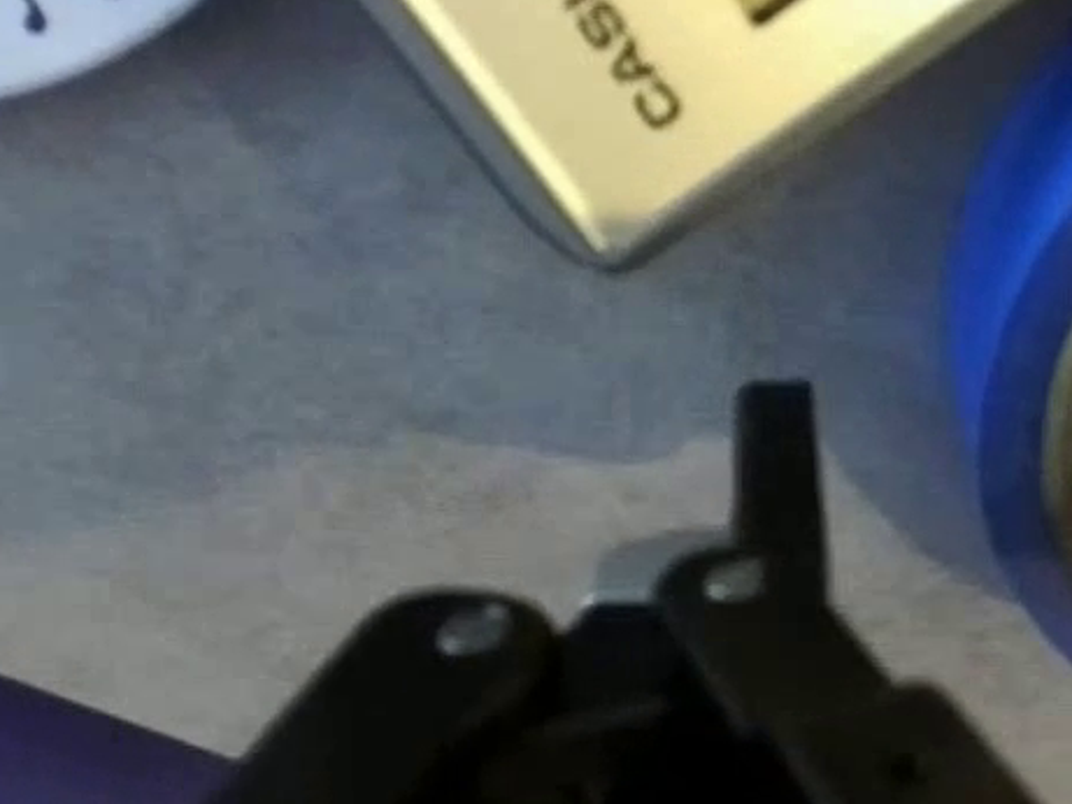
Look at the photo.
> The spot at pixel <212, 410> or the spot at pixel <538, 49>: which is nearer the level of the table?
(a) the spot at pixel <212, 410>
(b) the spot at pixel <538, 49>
a
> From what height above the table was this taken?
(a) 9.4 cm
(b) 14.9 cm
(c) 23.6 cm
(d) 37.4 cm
b
